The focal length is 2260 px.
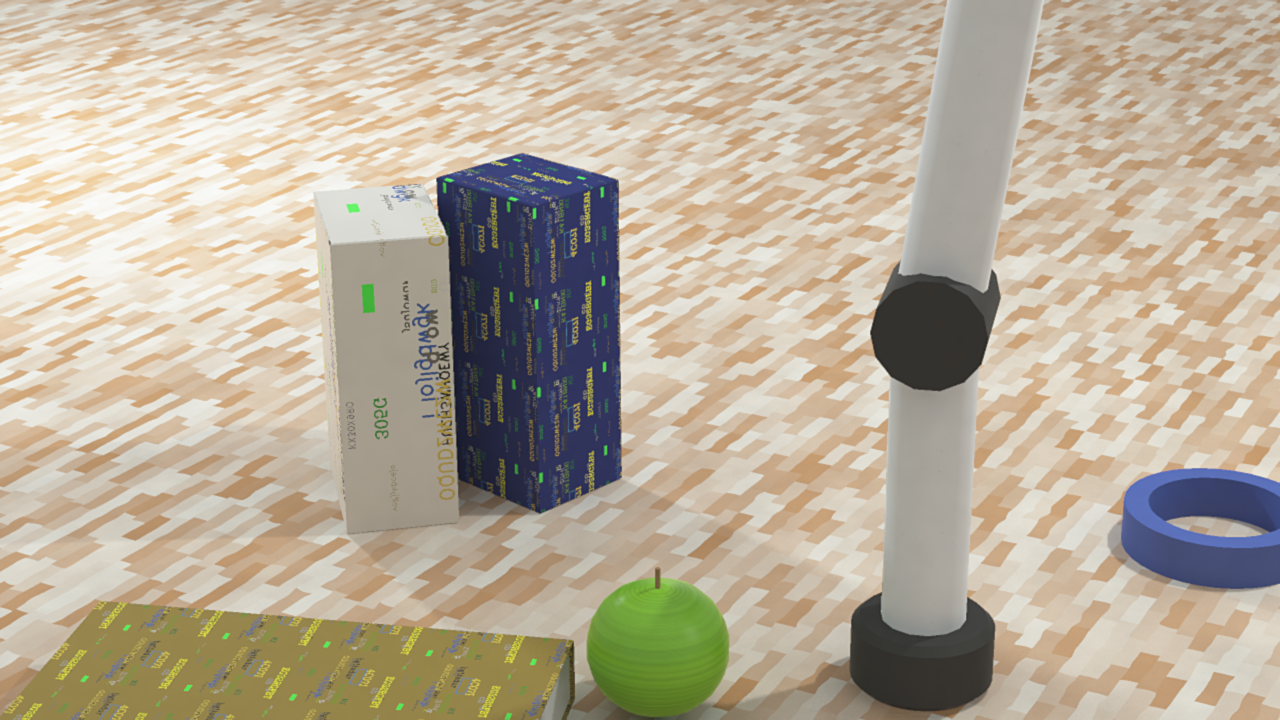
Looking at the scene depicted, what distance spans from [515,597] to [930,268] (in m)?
0.314

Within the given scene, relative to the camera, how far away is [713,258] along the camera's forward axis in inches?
66.90

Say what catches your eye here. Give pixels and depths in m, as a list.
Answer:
- box (534, 328): 1.244 m

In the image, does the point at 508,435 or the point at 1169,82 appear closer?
the point at 508,435

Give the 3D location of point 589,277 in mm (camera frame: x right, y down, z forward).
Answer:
(-28, -46, 1265)

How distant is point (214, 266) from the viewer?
1690 mm

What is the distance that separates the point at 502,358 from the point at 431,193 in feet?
1.999

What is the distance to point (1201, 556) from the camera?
119.2 centimetres

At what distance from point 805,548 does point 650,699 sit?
0.718 ft

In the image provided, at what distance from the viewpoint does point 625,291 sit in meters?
1.633

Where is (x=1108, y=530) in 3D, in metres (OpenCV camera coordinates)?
(0.261, 0.095, 1.261)

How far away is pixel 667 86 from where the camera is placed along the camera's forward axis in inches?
85.54

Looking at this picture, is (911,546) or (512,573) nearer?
(911,546)

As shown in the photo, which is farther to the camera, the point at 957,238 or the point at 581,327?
the point at 581,327

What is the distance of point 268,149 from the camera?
77.96 inches

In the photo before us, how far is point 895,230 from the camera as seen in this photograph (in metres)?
1.759

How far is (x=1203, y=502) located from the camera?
1.274m
